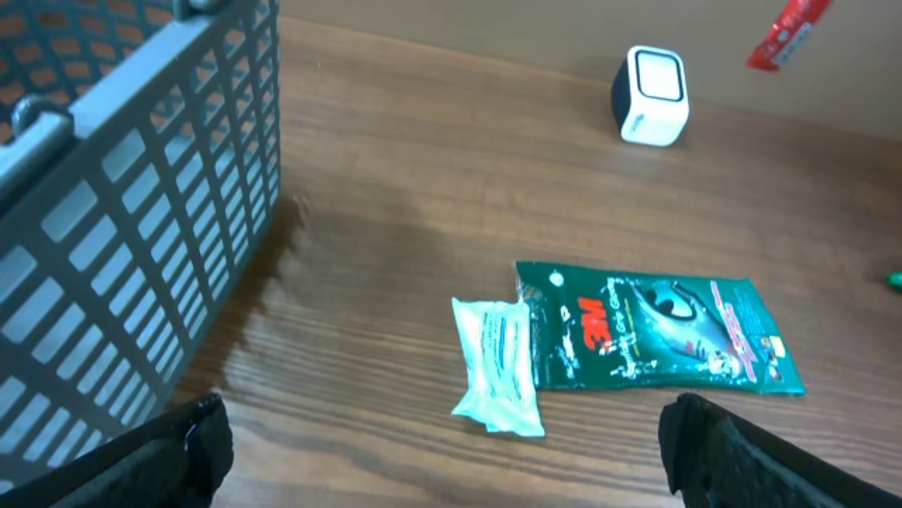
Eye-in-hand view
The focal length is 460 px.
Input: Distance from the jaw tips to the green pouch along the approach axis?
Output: Looks like 314 mm.
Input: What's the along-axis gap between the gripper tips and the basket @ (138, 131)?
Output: 149 mm.
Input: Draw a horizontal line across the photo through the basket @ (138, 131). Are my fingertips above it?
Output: No.
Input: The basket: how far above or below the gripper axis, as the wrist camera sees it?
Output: 30 mm up in the tool frame.
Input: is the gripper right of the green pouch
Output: No
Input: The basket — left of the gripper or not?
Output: Yes
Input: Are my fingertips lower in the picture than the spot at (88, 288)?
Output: Yes.
